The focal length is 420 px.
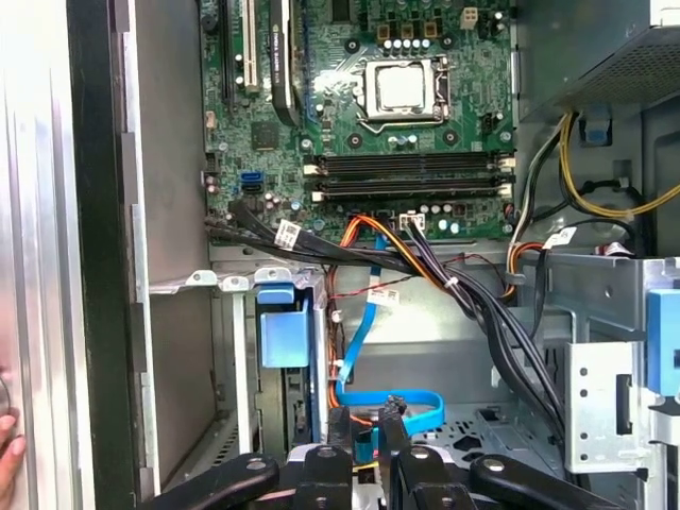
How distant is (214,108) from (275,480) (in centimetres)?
30.2

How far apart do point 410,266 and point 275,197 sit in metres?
0.118

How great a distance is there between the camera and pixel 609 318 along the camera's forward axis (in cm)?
21.6

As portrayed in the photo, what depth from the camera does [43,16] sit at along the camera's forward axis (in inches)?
13.86

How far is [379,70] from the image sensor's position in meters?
0.327

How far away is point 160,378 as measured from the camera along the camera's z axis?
9.87 inches

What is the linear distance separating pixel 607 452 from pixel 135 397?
21.8cm

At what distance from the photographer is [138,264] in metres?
0.188

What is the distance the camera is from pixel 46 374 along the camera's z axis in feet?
1.204

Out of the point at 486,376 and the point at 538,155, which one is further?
the point at 486,376

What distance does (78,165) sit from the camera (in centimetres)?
18.1

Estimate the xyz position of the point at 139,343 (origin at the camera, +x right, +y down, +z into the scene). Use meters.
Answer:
(-0.090, 0.037, 0.189)

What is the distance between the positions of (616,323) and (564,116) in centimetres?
18.2

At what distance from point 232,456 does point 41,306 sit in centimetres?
23.2

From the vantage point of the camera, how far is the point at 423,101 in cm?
32.6

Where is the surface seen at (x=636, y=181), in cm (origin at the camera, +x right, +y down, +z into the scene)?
(24.1, -6.5, 33.7)

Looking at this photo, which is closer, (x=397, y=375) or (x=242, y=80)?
(x=242, y=80)

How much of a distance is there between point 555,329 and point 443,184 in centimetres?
14.9

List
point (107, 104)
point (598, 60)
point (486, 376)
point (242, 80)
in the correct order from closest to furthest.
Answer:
point (107, 104), point (598, 60), point (242, 80), point (486, 376)

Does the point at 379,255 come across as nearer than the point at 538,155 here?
Yes

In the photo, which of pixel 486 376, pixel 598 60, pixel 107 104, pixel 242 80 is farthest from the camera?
pixel 486 376

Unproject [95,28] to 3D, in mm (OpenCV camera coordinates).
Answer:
(-104, -100, 178)

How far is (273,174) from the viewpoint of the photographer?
33.3 cm
